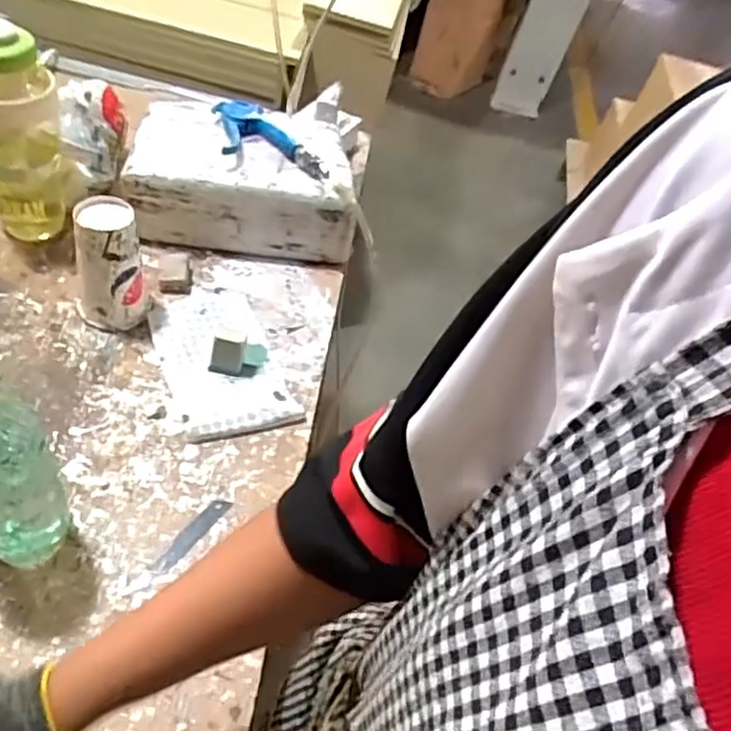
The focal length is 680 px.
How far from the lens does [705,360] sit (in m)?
0.209

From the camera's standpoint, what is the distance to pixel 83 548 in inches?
22.58

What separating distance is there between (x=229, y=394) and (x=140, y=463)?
121 millimetres

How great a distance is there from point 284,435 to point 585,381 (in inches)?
19.18

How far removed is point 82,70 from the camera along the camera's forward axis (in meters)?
1.272

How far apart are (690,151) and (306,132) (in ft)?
2.640

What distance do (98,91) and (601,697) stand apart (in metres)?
0.943

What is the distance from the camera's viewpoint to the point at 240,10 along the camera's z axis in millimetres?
1926

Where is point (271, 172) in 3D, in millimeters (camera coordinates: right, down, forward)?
(-124, -243, 886)

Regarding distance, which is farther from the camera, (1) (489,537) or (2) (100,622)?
(2) (100,622)

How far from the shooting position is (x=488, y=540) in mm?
265

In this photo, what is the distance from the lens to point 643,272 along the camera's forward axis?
0.224 metres

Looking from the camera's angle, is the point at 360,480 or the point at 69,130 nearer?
the point at 360,480

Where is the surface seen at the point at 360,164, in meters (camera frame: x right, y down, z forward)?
(-0.015, -0.329, 1.179)

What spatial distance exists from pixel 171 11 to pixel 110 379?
4.912 feet

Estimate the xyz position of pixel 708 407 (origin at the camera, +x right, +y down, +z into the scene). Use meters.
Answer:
(0.093, 0.013, 0.201)

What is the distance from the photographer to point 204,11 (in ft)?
6.222

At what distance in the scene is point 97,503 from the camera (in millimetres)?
607

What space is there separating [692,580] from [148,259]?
0.824 m

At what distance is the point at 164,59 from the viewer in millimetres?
1716

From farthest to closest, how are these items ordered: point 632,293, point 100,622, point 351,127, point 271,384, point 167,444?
point 351,127
point 271,384
point 167,444
point 100,622
point 632,293

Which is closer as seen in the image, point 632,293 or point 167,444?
point 632,293

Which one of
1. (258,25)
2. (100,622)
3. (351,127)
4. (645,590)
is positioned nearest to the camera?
(645,590)
